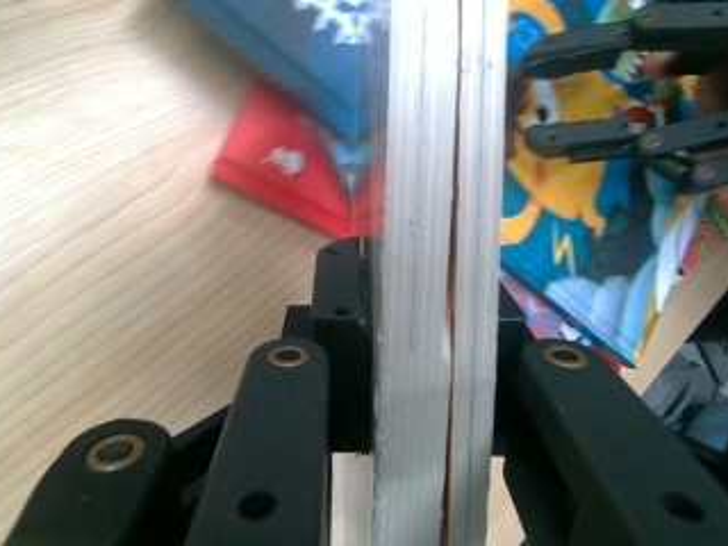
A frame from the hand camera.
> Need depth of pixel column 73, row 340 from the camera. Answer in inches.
It's 7.1 inches away.
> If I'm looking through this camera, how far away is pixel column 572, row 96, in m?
Around 0.246 metres.
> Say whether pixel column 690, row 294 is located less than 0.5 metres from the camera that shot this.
Yes.
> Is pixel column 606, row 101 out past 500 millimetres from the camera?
No.
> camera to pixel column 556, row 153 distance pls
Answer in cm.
Pixel column 556, row 153 sits about 21.3 centimetres away.
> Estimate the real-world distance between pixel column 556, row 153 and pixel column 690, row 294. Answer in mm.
It comes to 183 millimetres.
